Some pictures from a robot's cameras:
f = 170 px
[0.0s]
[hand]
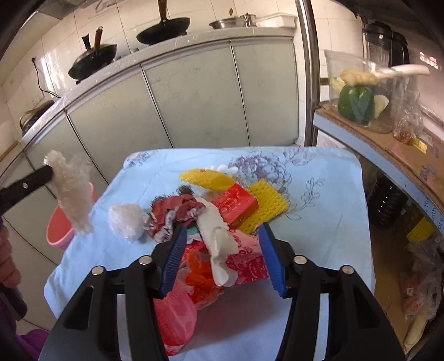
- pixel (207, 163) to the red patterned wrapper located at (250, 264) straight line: 224 mm
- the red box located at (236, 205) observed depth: 191 mm
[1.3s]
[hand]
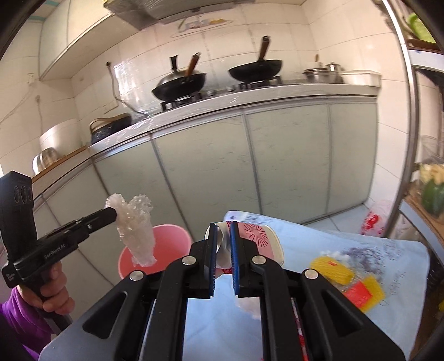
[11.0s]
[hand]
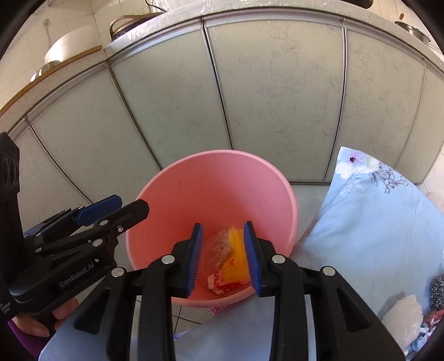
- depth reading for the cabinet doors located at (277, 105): 479 mm
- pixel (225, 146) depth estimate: 650 mm
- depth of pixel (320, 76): 361 mm
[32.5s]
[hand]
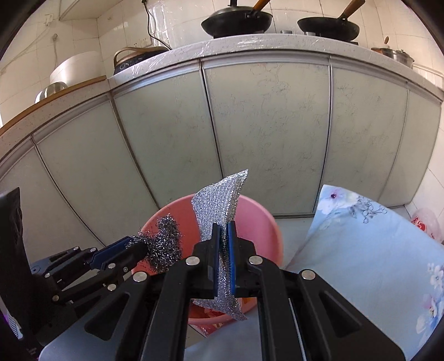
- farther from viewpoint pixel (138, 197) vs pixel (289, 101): Pixel (138, 197)
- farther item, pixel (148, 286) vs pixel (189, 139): Pixel (189, 139)
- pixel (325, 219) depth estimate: 226 mm
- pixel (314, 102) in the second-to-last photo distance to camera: 435 mm
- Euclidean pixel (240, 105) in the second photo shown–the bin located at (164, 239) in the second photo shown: 550 mm
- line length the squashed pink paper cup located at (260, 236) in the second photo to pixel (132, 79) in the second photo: 1391 mm
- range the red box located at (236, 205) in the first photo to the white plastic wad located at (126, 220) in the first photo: 154 mm
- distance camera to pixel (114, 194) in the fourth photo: 565 mm
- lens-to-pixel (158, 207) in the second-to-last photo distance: 263 mm
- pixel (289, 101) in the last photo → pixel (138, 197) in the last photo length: 711 mm
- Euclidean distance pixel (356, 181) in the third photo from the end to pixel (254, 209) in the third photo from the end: 638 mm
